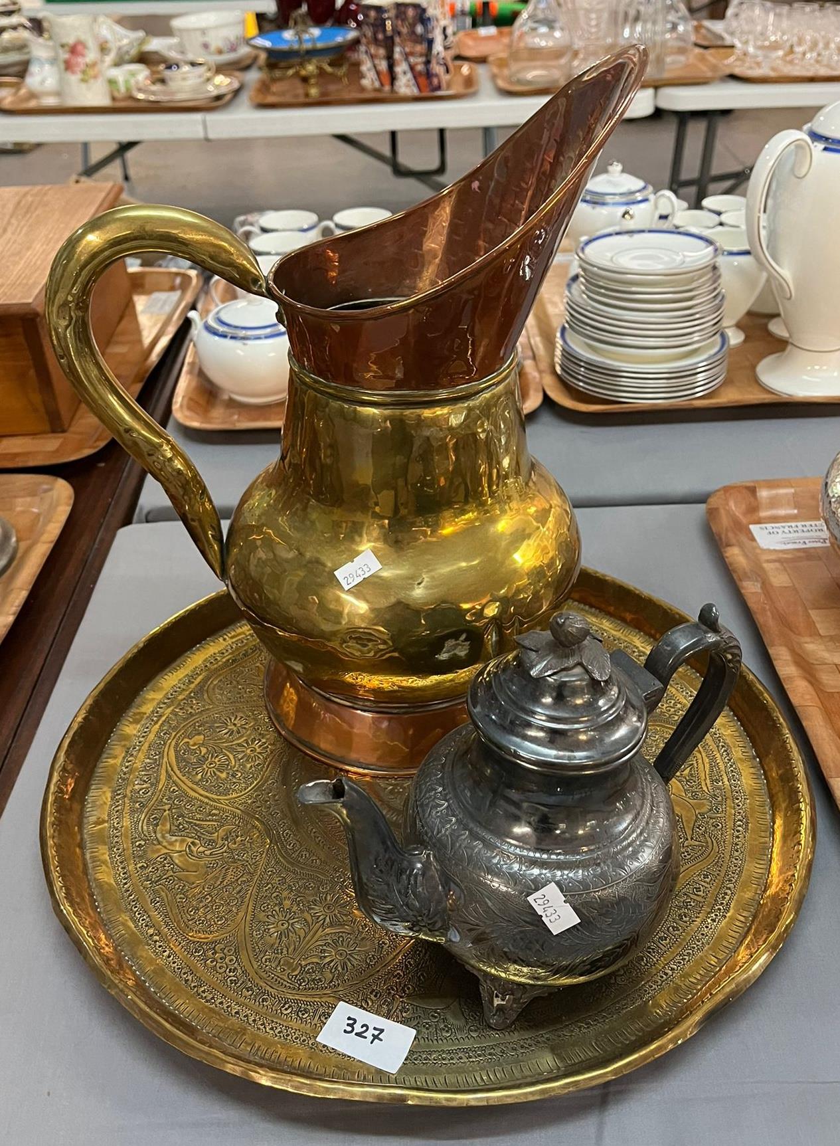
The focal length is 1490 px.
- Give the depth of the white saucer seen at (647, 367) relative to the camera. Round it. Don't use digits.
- one hundred forty-three centimetres
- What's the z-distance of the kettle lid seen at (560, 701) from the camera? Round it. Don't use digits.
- seventy-five centimetres
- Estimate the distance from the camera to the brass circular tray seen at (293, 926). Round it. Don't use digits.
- eighty-seven centimetres
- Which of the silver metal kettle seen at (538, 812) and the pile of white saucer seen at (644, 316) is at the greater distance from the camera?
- the pile of white saucer
